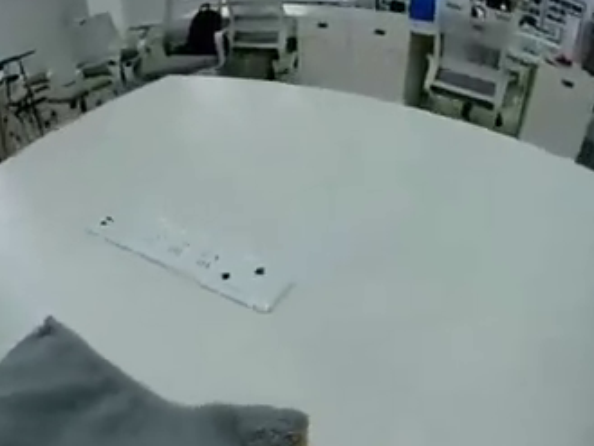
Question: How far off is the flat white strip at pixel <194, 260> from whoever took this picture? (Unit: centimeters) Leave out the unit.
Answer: 38.7

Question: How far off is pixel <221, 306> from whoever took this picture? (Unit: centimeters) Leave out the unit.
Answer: 33.8

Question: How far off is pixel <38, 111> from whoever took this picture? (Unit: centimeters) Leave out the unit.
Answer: 267.2

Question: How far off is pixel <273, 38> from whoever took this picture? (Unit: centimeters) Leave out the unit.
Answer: 254.8

